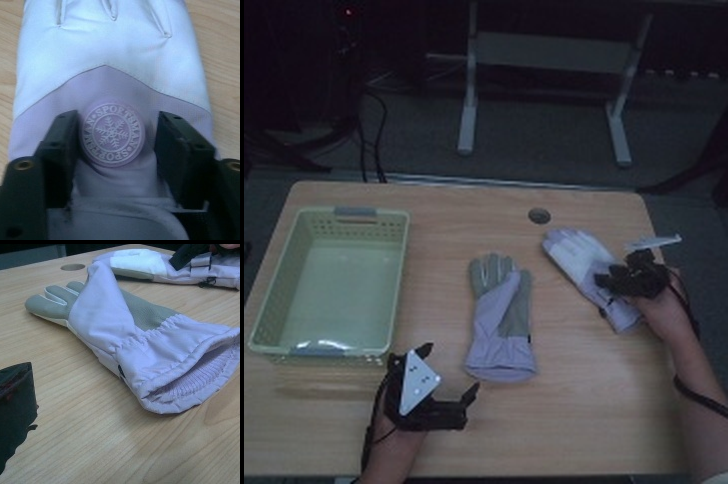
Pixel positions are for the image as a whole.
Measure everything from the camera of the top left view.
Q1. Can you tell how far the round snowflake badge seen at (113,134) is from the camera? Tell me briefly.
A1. The round snowflake badge seen at (113,134) is at a depth of 90 mm.

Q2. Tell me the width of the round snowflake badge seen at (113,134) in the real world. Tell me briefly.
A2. Edge to edge, the round snowflake badge seen at (113,134) spans 26 mm.

